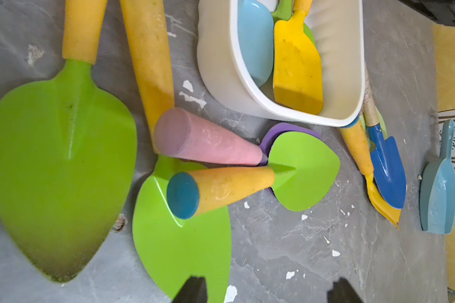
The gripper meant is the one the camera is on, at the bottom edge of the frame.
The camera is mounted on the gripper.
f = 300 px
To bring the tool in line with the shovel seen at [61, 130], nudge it left.
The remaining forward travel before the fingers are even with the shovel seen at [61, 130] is 8.9 cm.
